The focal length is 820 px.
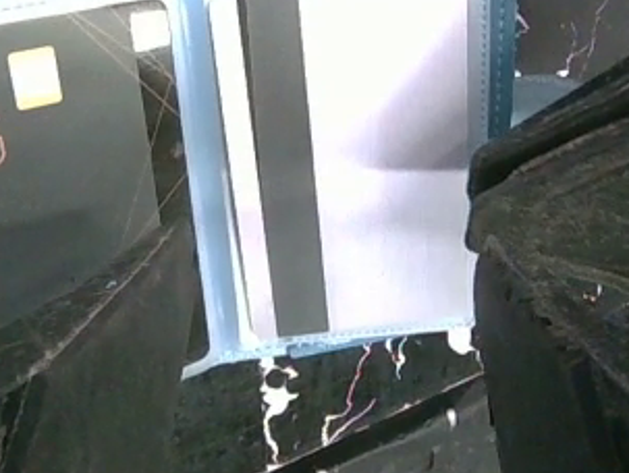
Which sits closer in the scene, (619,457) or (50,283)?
(619,457)

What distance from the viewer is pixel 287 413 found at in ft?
0.763

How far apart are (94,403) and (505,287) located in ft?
0.195

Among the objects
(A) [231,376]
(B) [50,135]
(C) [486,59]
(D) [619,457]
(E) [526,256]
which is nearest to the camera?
(D) [619,457]

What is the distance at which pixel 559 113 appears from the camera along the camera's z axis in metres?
0.157

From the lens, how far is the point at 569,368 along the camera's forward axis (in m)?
0.088

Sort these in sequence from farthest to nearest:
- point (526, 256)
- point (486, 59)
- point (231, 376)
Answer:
point (231, 376) → point (486, 59) → point (526, 256)

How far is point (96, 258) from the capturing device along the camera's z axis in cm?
16.9

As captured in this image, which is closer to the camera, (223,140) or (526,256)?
(526,256)

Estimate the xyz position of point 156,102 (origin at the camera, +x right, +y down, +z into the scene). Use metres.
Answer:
(-0.031, -0.027, 0.161)

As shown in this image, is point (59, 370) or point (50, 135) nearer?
point (59, 370)

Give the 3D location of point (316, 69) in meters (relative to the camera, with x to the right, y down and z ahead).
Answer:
(0.001, -0.036, 0.171)

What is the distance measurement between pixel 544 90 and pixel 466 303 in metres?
0.058

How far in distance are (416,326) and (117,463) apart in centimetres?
11.1

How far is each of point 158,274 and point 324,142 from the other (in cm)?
6.6

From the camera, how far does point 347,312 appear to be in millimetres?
202

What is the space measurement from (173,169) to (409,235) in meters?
0.059

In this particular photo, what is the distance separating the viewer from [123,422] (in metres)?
0.108

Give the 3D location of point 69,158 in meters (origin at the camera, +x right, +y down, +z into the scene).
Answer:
(-0.047, -0.015, 0.156)

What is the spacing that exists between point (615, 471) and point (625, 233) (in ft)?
0.265

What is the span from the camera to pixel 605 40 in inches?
9.45

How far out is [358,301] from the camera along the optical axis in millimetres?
201

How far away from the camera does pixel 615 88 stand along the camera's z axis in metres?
0.152
